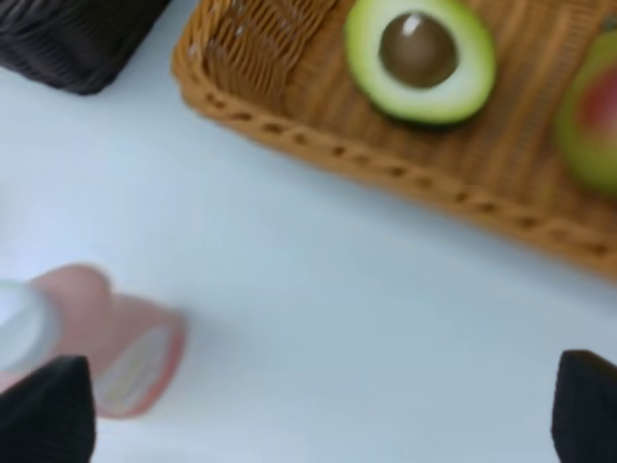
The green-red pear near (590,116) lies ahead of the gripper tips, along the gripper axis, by 13.8cm.
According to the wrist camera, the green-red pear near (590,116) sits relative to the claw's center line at 2.8cm up.
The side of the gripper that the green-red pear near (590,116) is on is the right.
